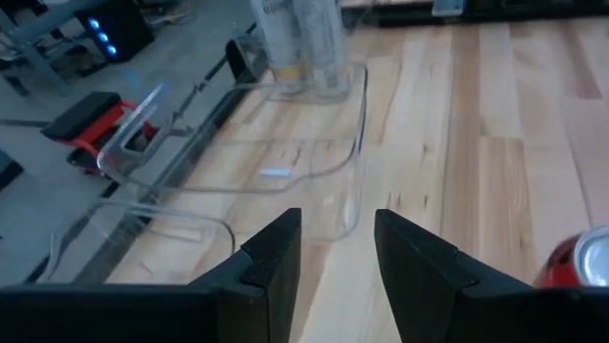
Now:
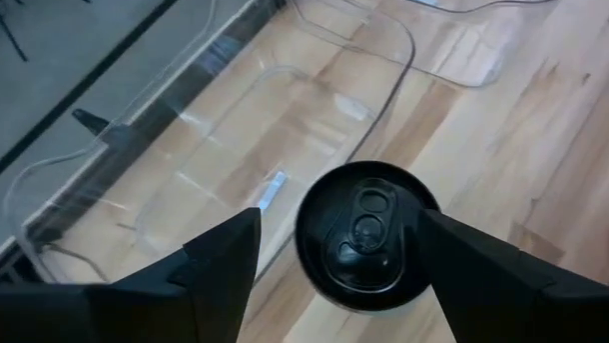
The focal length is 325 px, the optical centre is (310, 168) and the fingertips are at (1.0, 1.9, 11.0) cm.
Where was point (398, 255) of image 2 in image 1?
out of view
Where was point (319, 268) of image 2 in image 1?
out of view
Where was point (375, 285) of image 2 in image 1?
out of view
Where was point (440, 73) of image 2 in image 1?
[309, 234]
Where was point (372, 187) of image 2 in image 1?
out of view
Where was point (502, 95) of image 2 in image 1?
[366, 236]
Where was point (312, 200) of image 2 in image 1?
out of view
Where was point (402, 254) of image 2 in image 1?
out of view
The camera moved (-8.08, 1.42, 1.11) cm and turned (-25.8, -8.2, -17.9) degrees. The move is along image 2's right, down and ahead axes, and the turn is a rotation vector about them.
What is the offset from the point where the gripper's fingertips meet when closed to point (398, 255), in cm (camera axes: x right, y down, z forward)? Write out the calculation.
In image 1: out of view, so can't triangulate
Estimated depth ≈ 11.7 cm
Right of the camera = (x − centre x) × depth / focal length = (398 − 310) × 11.7 / 325 = 3.2 cm
Down from the camera = (y − centre y) × depth / focal length = (255 − 168) × 11.7 / 325 = 3.1 cm
Offset = (right, down, depth) − fingertips = (3.2, 3.1, 11.7) − (1.0, 1.9, 11.0) = (2.2, 1.2, 0.7) cm
Between the fingers? maybe
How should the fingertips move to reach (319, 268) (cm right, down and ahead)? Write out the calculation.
In image 1: out of view, so can't triangulate
Estimated depth ≈ 12.1 cm
Right of the camera = (x − centre x) × depth / focal length = (319 − 310) × 12.1 / 325 = 0.3 cm
Down from the camera = (y − centre y) × depth / focal length = (268 − 168) × 12.1 / 325 = 3.7 cm
Offset = (right, down, depth) − fingertips = (0.3, 3.7, 12.1) − (1.0, 1.9, 11.0) = (-0.7, 1.8, 1.1) cm
Between the fingers? no
